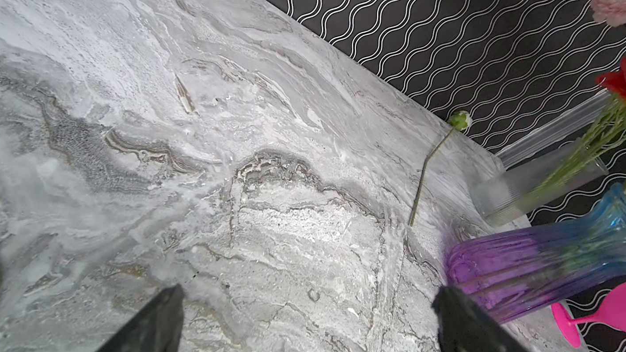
What's the distance from the claw tips to the vase at pixel x=523, y=269 (m)? Round it. Number only. 0.39
side-to-side offset of the green stem at pixel x=414, y=203 from fingertips
(Unit: m) Round it. Number only. Count right as positive. 0.17
Robot, how far forward along the approach axis is the green stem at pixel x=414, y=203 from your fingertips (m)? Round it. Number only. 0.33
